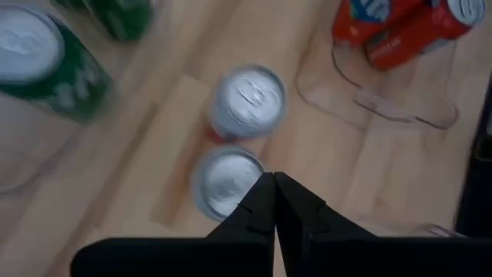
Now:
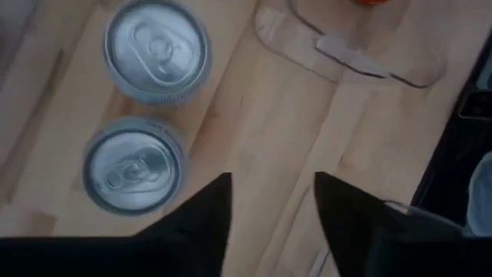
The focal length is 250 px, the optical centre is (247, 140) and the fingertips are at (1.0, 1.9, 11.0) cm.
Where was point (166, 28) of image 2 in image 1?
[260, 85]
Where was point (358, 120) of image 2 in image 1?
[388, 160]
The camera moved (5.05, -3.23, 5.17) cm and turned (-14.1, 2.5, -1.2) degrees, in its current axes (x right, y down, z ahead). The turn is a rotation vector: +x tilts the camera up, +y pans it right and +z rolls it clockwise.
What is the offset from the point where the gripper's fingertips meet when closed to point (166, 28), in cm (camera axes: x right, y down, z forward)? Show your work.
Match in image 1: (260, 85)
Lens distortion: small
With the camera's turn undone = (260, 85) rotated by (14.1, -2.5, 1.2) degrees = (252, 16)
Parallax in x = 252 - 166 = 86 px
Pixels from centre = 252 - 247 = 5 px
Depth = (focal length * move right - pixels from centre * move ahead) / parallax = (250 * 5.05 - 5 * 5.17) / 86 = (1262.5 - 25.85) / 86 = 1236.65 / 86 = 14.4 cm
Right of the camera = (x - centre x) * depth / focal length = (166 - 247) * 14.4 / 250 = -4.7 cm
Down from the camera = (y - centre y) * depth / focal length = (28 - 140) * 14.4 / 250 = -6.5 cm
Offset = (right, down, depth) - fingertips = (-4.7, -6.5, 14.4) - (1.0, 1.9, 11.0) = (-5.7, -8.4, 3.4) cm
Between the fingers? no
